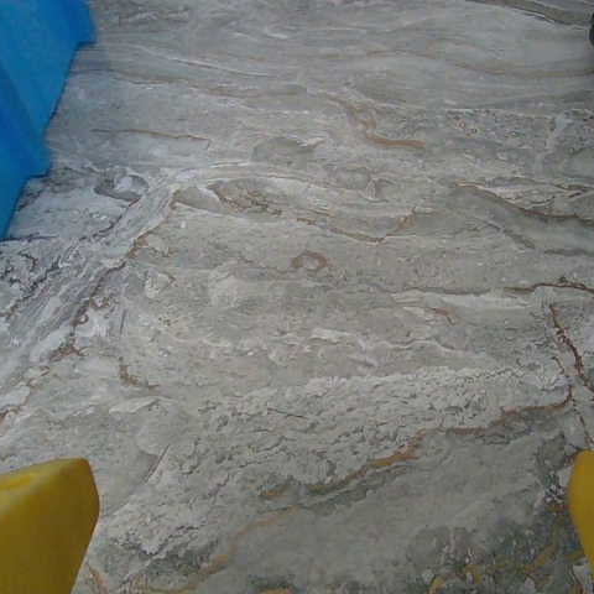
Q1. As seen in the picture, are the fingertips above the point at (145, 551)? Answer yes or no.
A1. yes

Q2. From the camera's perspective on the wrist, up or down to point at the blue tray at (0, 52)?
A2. up

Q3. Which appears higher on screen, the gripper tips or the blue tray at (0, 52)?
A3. the blue tray at (0, 52)

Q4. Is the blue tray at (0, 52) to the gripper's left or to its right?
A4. left

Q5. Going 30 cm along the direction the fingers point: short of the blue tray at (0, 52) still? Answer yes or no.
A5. no

